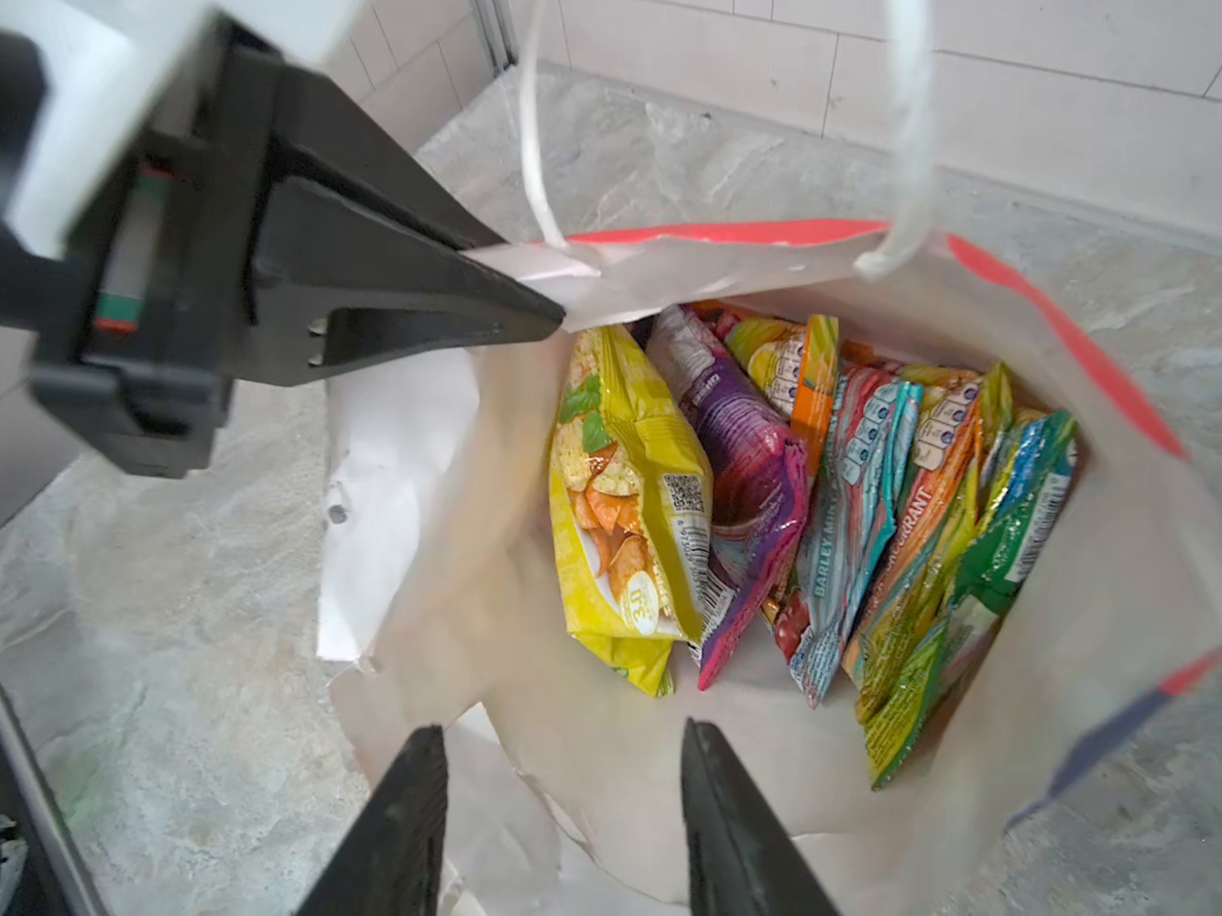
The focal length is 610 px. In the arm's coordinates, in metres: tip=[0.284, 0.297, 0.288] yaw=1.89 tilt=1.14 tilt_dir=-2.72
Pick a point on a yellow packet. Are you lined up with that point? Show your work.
Yellow packet: at (628, 500)
Where the gripper would land if it went straight down: (675, 874)
Gap right in the image ≈ 0.005 m (as if seen from straight overhead; perspective puts the point's pixel left of the landing spot)
Gap up in the image ≈ 0.101 m
Image right, in the arm's axes = (cos(yaw), sin(yaw)) = (cos(1.89), sin(1.89)) = (-0.314, 0.949)
Image up, in the arm's axes = (-sin(yaw), cos(yaw)) = (-0.949, -0.314)
Move = gap right × image right + gap up × image up = 0.005 × (-0.314, 0.949) + 0.101 × (-0.949, -0.314) = (-0.097, -0.027) m
Target = tip + move = (0.284, 0.297) + (-0.097, -0.027) = (0.187, 0.270) m
Distance to move = √((-0.097)² + (-0.027)²) = 0.101 m
Lined up (within 0.02 m)? 0.101 ≥ 0.02, so no
